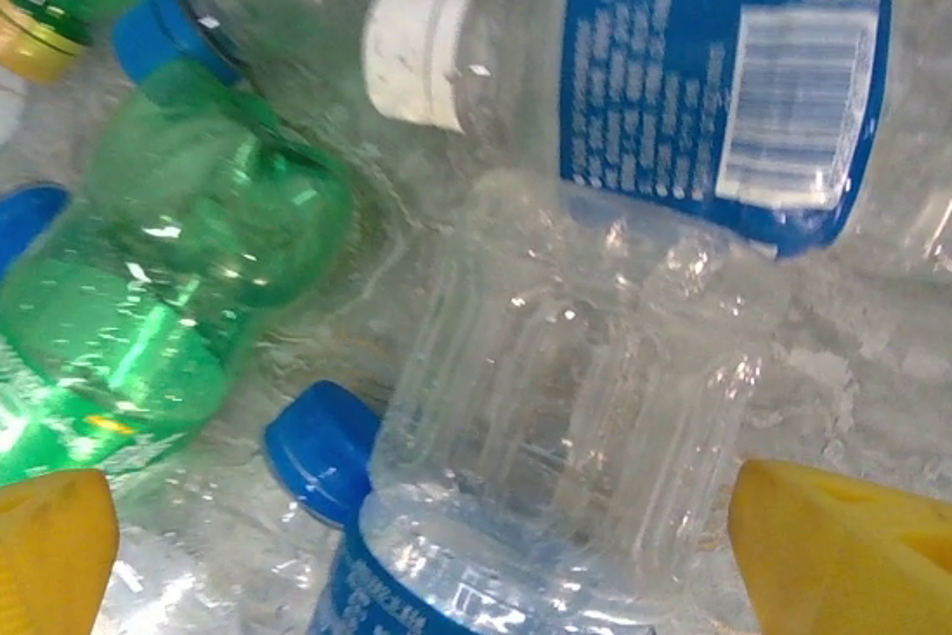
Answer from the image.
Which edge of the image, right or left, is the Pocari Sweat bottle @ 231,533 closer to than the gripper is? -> left
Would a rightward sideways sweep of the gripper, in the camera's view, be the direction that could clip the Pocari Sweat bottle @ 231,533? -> no
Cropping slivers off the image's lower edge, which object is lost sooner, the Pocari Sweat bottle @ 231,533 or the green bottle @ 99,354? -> the Pocari Sweat bottle
